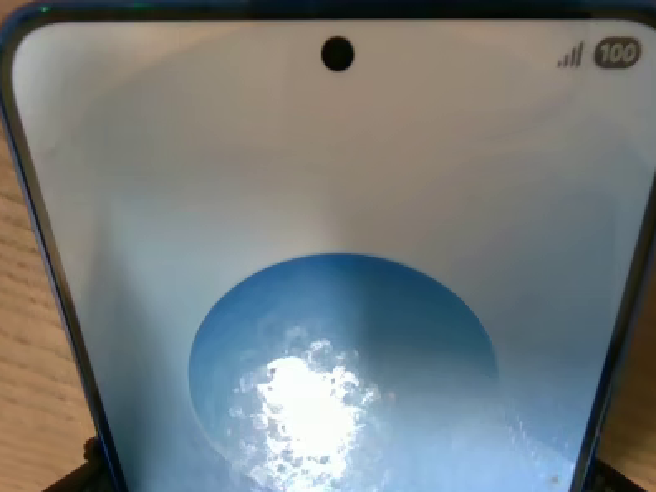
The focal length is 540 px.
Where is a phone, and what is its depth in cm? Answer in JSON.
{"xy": [348, 183], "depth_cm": 6.5}
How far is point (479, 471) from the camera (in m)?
0.08
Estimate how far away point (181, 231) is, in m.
0.07
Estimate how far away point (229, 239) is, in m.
0.07
